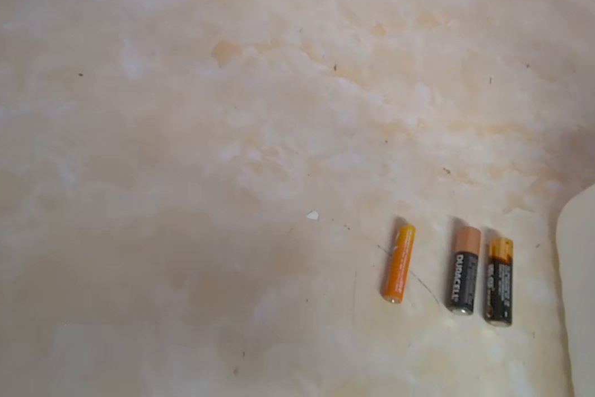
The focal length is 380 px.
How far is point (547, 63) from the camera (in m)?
0.332
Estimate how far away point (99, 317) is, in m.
0.169
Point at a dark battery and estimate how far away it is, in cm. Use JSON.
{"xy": [500, 249], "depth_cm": 23.2}
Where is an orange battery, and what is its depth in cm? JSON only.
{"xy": [403, 249], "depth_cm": 21.5}
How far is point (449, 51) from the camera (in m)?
0.300
